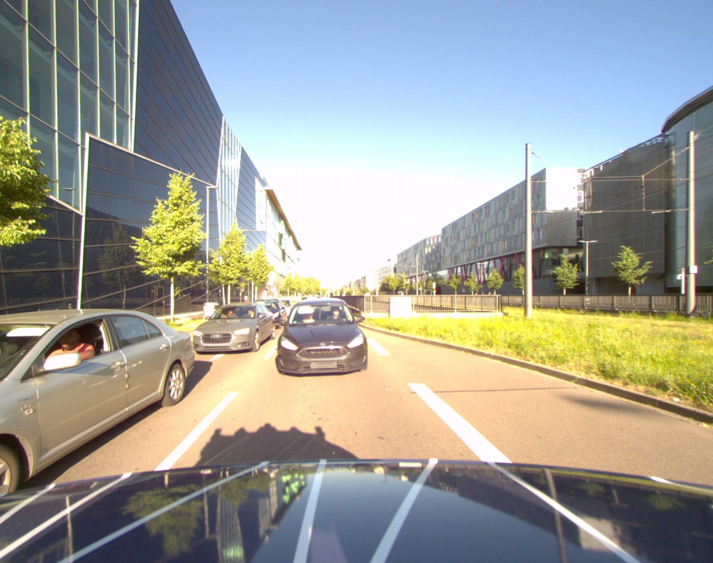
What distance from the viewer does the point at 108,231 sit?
1660 centimetres

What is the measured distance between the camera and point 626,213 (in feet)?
183

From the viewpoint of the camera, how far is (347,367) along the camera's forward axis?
5.94 metres

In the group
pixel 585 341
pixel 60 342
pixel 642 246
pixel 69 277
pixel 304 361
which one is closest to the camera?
pixel 60 342

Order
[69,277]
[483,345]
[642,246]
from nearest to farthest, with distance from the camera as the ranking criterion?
[483,345], [69,277], [642,246]

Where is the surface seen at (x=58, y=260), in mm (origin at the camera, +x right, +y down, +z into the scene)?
(-13315, -943, 13261)

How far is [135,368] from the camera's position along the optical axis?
3.63 m

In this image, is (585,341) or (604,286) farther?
(604,286)

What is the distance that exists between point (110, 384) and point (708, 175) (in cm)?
6014

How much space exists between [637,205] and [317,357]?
65076 mm

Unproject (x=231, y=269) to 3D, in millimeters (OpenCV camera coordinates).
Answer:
(-9406, -840, 23408)

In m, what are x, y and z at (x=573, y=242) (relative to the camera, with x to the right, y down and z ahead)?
(44.10, -7.76, 73.01)

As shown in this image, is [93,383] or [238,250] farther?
[238,250]

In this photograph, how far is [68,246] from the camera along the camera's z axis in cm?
1377

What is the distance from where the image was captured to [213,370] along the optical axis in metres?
7.32

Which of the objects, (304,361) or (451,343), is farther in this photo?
(451,343)

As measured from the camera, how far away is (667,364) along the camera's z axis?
6.93 m

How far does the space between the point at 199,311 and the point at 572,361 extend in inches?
1138

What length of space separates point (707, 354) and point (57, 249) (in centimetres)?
2216

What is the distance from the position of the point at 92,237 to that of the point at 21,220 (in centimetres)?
1019

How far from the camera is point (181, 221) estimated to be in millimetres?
14573

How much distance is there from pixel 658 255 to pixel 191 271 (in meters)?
63.5

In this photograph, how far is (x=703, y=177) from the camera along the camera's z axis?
143ft
